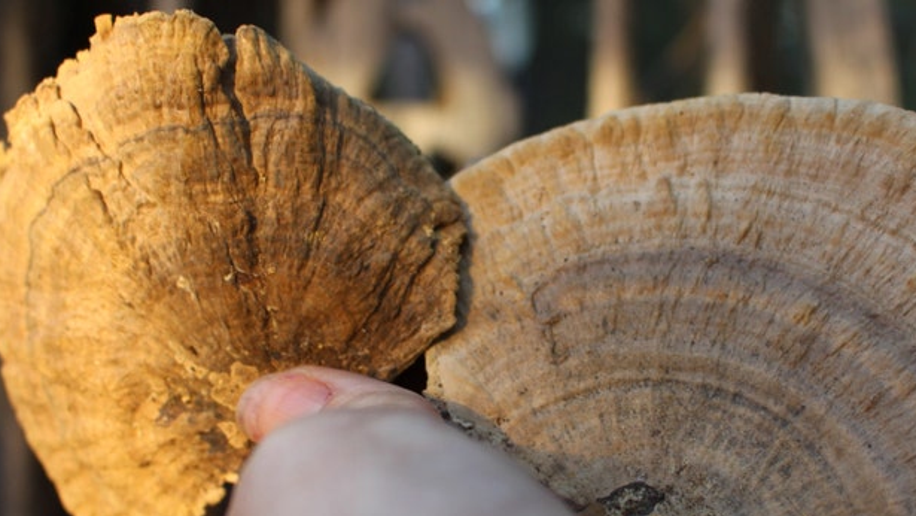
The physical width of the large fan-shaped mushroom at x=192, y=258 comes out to 6 cm.
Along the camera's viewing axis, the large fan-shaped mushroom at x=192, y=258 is 22 cm out.
